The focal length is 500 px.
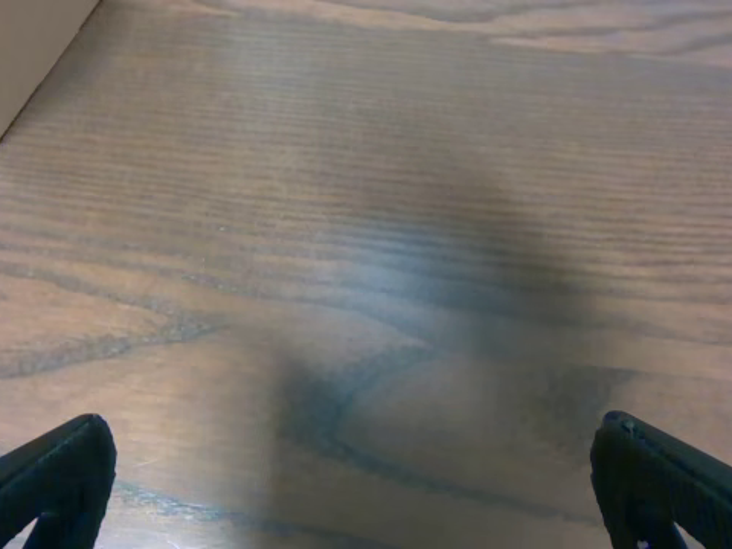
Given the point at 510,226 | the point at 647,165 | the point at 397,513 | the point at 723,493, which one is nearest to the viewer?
the point at 723,493

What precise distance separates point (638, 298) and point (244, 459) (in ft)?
0.549

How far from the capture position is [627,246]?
0.715 feet

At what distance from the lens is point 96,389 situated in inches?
6.86

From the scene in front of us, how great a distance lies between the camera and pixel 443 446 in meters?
0.175

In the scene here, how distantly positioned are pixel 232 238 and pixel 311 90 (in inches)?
3.60

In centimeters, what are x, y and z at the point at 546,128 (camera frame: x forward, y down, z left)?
(24.6, -7.2, -8.9)

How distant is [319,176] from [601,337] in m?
0.136

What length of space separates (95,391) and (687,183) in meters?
0.270

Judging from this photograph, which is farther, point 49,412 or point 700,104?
point 700,104

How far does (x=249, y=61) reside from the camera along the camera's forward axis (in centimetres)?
25.3

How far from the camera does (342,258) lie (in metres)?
0.205

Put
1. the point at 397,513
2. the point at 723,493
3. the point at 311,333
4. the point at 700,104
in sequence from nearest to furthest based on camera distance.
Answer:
the point at 723,493 → the point at 397,513 → the point at 311,333 → the point at 700,104

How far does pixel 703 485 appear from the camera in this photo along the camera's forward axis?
70 millimetres

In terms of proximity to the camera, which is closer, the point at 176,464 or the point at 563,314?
the point at 176,464

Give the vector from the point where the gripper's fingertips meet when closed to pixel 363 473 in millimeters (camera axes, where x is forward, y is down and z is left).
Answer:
(74, 34, -3)

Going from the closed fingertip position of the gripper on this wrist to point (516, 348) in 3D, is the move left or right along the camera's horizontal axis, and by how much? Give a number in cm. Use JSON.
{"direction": "right", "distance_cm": 6.2}

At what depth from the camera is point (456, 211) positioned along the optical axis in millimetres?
220

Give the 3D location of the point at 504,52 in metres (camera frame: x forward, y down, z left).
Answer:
(0.268, -0.120, -0.074)

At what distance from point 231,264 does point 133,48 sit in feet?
0.464

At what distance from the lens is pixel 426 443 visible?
0.175 m

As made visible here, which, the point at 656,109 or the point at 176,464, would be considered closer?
the point at 176,464

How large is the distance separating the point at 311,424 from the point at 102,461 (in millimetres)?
92

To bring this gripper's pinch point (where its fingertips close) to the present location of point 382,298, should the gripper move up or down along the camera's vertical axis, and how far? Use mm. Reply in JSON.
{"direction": "up", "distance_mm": 25}

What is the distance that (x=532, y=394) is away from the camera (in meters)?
0.186

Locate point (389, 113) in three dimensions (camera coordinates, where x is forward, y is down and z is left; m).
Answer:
(0.243, -0.079, -0.011)

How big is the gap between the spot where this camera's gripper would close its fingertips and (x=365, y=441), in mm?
83
